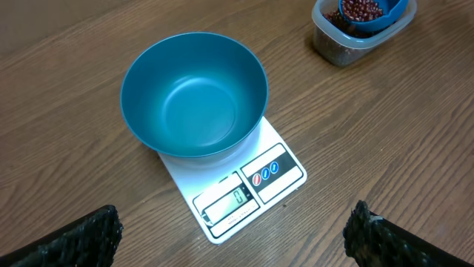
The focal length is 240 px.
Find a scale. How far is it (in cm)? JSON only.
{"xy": [232, 182], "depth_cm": 31.1}
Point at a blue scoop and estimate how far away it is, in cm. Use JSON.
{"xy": [369, 25], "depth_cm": 35.4}
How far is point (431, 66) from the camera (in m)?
0.418
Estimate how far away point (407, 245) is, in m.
0.066
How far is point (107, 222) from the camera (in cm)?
8.7
